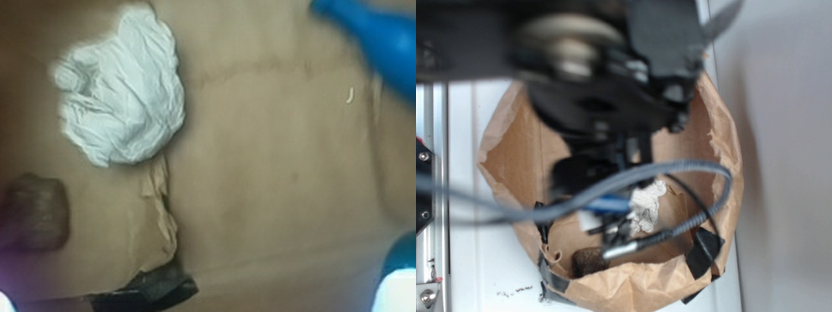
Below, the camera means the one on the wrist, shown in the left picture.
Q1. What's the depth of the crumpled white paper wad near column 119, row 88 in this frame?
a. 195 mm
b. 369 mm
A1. a

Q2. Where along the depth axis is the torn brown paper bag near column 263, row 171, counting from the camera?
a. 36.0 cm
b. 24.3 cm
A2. b

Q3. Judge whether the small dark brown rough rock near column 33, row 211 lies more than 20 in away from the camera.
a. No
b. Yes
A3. a

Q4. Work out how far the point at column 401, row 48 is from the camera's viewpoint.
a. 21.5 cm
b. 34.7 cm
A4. a

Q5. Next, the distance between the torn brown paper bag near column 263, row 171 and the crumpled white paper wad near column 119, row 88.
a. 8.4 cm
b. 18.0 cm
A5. a

